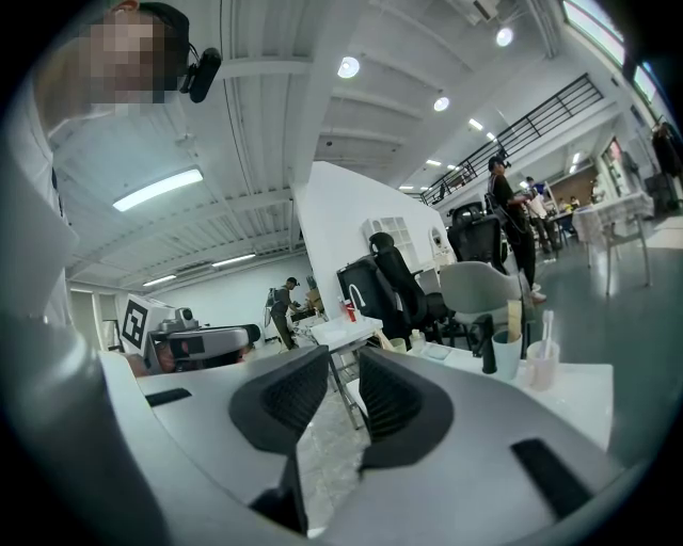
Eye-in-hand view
Operator: Is pixel (439, 185) more remote from the camera than pixel (244, 299)? Answer yes or no.
Robot: Yes.
Operator: Say the depth of pixel (461, 320).
Robot: It's roughly 0.79 m from the lens.
Operator: In terms of distance to the camera, which is greater: pixel (355, 196) or pixel (319, 125)?
Robot: It would be pixel (355, 196).
Operator: How far is pixel (441, 274) away from pixel (355, 196)?
Robot: I'd say 2.80 m.
Operator: Depth estimate for pixel (386, 127), please.
Robot: 4.33 m or so.
Operator: At what distance from the camera does pixel (441, 274) appear?
Robot: It's 0.75 m away.
Operator: Between pixel (461, 320) and pixel (244, 299), what's the distance?
Robot: Approximately 4.97 m.
